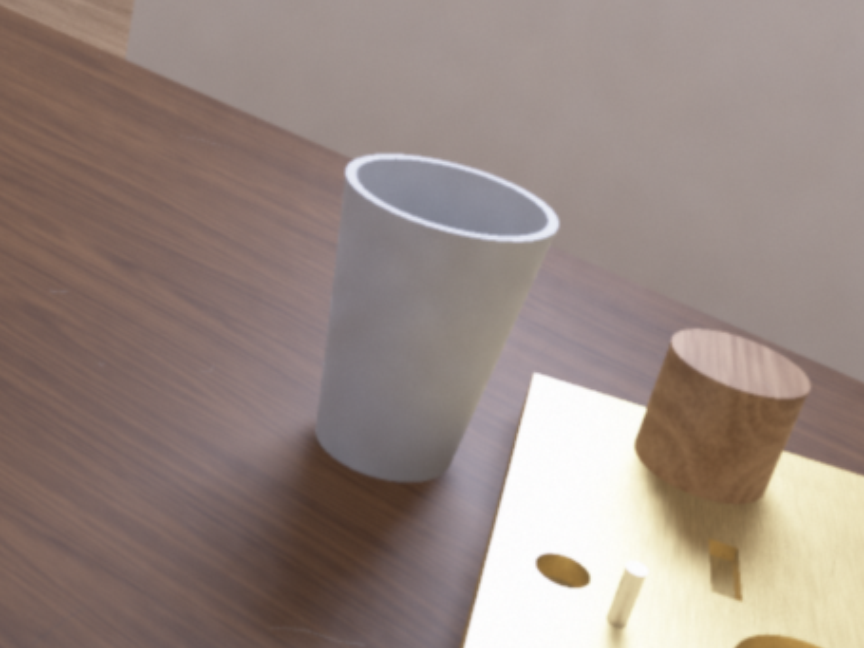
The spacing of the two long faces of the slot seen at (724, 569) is 0.4 inches.
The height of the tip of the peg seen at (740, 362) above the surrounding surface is 1.5 inches.
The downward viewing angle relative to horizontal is 23 degrees.
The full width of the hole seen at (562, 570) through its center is 0.6 inches.
